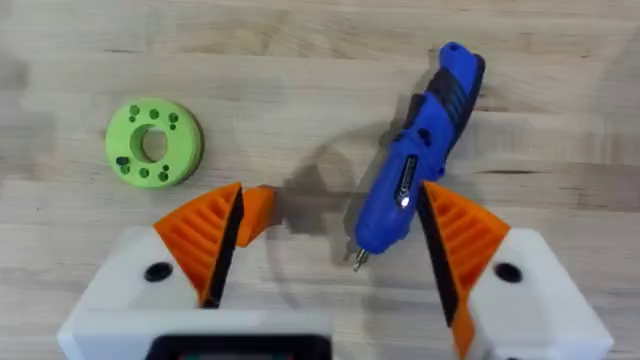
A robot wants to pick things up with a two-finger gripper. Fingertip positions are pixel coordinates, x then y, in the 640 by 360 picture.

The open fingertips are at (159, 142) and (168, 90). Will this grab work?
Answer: Yes

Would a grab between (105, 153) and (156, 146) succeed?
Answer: Yes

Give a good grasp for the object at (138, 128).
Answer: [[158, 142], [163, 90]]

